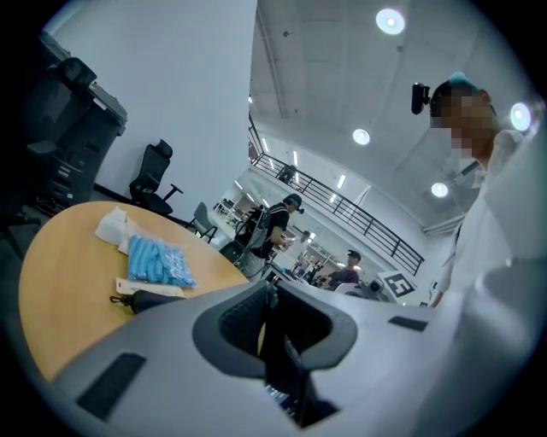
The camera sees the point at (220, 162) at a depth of 97 in.
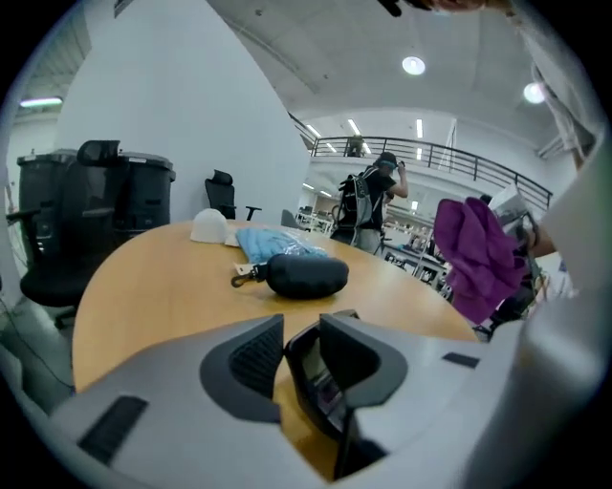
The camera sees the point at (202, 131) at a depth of 50 in.
